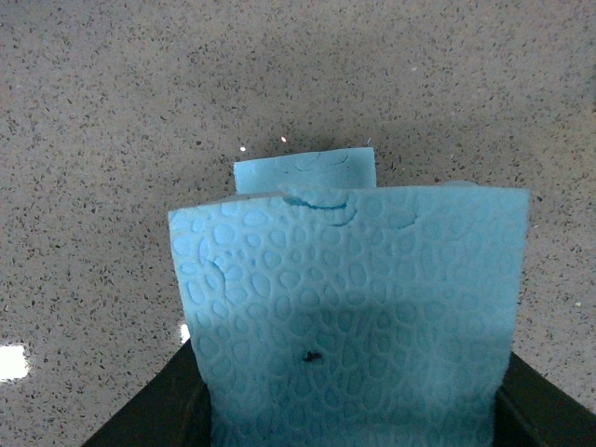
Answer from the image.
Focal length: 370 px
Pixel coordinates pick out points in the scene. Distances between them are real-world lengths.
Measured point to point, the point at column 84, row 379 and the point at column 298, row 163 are 17.1 centimeters apart.
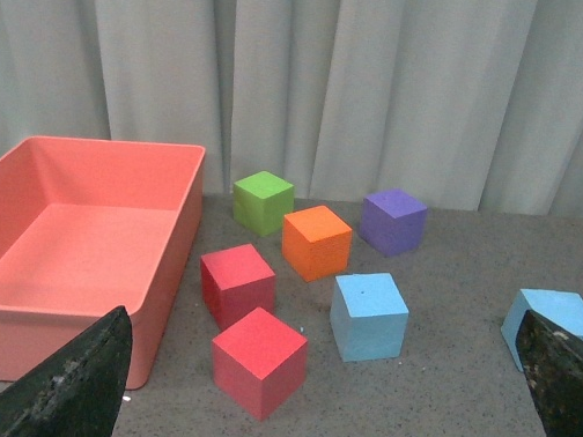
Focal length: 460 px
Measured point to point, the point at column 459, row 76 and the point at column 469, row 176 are 15.5 centimeters apart.
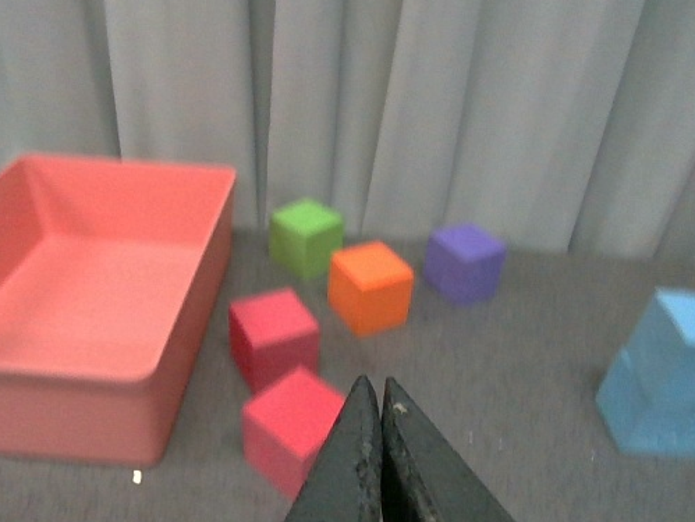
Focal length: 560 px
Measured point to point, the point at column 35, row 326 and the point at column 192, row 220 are 20.5 centimeters apart.
